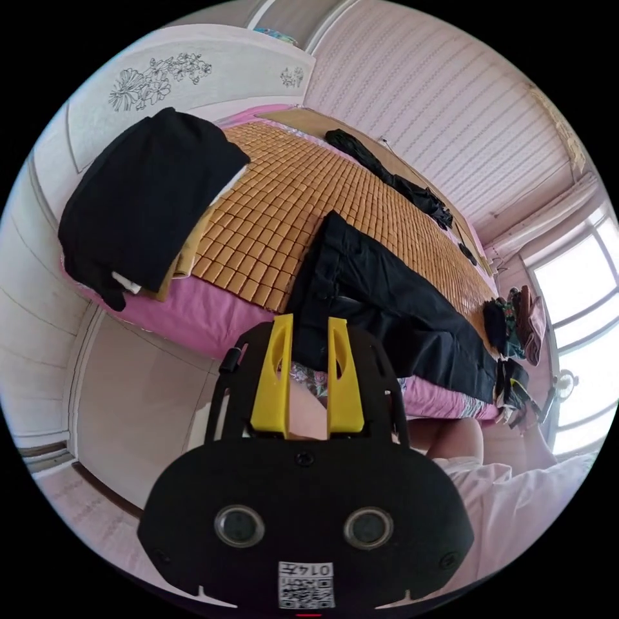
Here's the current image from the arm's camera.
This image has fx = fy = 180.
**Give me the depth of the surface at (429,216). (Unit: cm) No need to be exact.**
Estimated at 86 cm.

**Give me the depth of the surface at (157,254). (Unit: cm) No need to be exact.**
Estimated at 17 cm.

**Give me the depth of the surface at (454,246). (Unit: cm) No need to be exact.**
Estimated at 90 cm.

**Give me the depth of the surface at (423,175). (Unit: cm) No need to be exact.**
Estimated at 137 cm.

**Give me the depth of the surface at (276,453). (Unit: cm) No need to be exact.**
Estimated at 5 cm.

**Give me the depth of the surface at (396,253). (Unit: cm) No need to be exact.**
Estimated at 55 cm.

